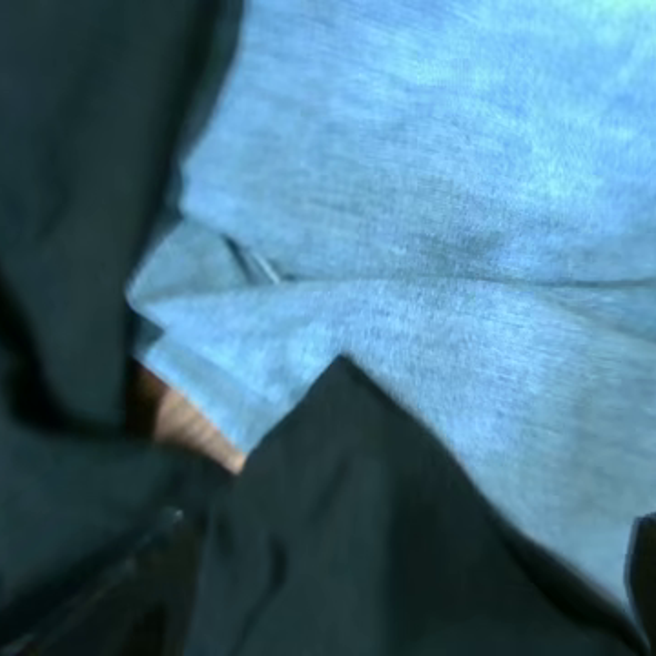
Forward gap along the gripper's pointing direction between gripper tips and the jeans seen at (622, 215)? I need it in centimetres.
13.8
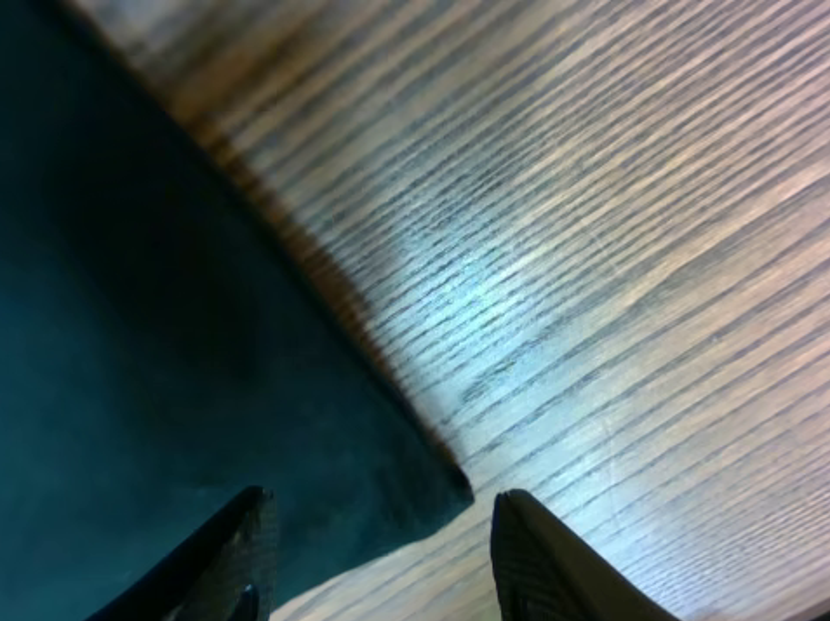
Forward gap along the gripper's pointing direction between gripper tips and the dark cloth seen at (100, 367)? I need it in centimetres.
2.8
